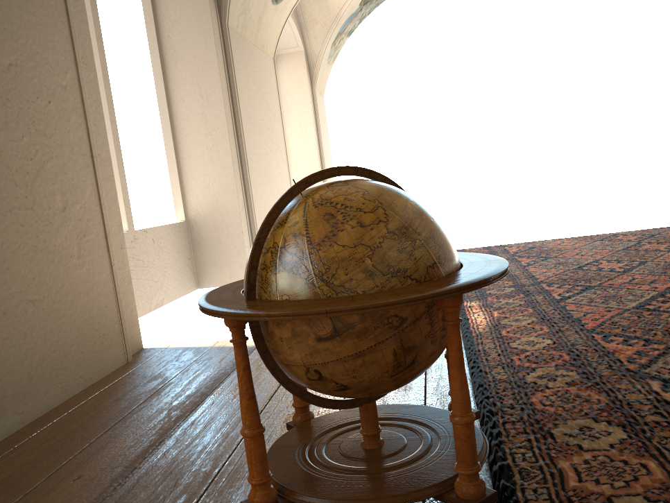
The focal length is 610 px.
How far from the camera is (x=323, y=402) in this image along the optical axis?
2493 millimetres

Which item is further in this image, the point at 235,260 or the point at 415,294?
the point at 235,260

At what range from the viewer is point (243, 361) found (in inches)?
89.2

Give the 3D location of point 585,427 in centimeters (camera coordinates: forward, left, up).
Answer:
(305, -124, -88)

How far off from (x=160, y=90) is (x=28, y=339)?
6.25 m

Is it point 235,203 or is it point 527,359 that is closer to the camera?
point 527,359

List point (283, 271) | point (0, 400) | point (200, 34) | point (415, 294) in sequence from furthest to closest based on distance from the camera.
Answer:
point (200, 34)
point (0, 400)
point (283, 271)
point (415, 294)

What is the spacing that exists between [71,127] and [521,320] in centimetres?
420

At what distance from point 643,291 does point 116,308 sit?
194 inches

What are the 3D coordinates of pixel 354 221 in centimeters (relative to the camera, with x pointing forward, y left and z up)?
(222, -7, 11)

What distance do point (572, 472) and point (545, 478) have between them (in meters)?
0.13

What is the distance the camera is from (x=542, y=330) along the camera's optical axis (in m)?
4.90

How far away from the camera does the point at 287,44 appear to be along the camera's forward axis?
1704cm

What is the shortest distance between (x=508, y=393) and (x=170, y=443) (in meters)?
2.02

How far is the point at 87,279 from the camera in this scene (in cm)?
523

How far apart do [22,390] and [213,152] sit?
611cm

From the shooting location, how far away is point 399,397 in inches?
152

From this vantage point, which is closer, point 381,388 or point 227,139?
point 381,388

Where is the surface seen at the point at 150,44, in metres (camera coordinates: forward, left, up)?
(9.68, 2.90, 3.25)

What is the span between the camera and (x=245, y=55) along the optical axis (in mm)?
10917

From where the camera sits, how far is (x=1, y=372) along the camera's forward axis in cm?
409

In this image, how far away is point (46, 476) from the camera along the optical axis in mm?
3338

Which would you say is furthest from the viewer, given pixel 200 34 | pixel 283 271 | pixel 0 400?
pixel 200 34
